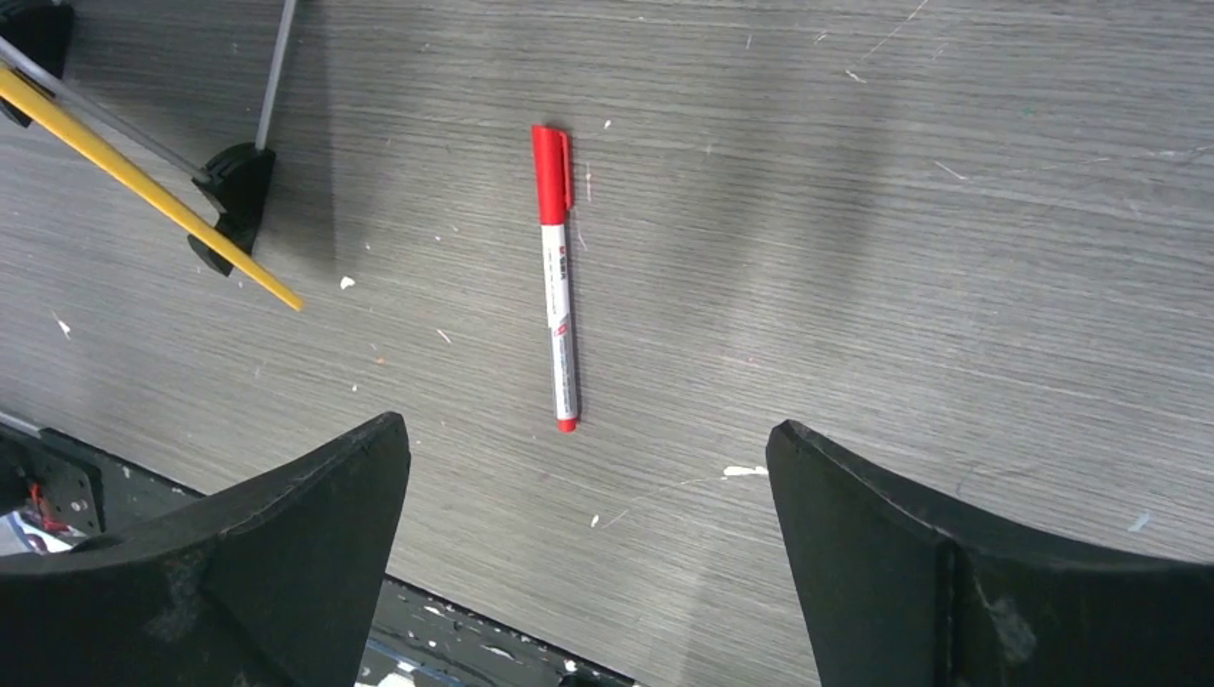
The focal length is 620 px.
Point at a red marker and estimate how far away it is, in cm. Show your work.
Position in the image: (557, 279)
Endpoints: (550, 126), (575, 429)
Span in pixels = √((575 - 550)² + (429 - 126)²) = 304 px
Real span ≈ 13.9 cm
Distance = focal length · real span / span in pixels = 620 · 13.9 / 304 = 28.3 cm
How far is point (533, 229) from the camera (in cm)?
28.4
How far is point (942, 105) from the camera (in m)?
0.21
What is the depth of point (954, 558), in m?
0.07
